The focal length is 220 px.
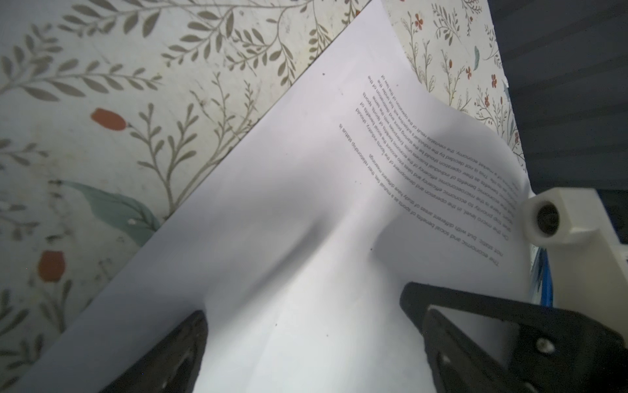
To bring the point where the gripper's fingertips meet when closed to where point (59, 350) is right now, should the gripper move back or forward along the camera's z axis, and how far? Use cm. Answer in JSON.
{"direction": "back", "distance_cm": 2.0}

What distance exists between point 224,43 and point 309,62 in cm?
4.7

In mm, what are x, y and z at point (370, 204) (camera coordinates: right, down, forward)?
(39, 5, 154)

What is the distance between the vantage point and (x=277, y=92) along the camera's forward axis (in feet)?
0.387

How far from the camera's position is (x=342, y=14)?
5.61 inches

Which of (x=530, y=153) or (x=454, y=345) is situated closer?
(x=454, y=345)

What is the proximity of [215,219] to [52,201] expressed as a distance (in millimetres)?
51

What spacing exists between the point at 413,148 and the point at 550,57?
310 mm

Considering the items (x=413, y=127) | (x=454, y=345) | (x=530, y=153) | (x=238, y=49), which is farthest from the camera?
(x=530, y=153)

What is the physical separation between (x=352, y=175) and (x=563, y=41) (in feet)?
1.247

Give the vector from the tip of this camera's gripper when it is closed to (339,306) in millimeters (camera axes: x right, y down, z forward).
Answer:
(16, 12, 41)

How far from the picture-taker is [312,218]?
128 mm

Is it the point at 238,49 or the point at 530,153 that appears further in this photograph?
the point at 530,153

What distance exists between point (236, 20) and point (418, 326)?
0.178 m

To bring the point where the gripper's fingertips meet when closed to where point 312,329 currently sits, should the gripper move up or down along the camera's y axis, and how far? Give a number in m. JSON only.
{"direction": "down", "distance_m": 0.019}

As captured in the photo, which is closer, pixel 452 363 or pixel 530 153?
pixel 452 363

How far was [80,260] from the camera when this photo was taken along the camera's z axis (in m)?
0.077

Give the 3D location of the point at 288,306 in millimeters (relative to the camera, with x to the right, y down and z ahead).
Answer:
(-14, 55, 119)

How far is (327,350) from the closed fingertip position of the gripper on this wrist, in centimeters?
4.8

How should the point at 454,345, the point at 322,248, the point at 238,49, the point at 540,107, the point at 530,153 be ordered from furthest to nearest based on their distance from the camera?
the point at 530,153
the point at 540,107
the point at 322,248
the point at 238,49
the point at 454,345

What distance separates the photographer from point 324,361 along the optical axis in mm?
127

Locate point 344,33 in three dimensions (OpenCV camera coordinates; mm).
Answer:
(20, -99, 143)

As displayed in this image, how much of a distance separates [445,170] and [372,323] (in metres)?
0.131

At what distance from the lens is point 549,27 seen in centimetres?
29.1

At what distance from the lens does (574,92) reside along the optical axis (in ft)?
1.017

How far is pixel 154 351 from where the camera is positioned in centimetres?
7.0

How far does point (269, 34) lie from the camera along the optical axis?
116mm
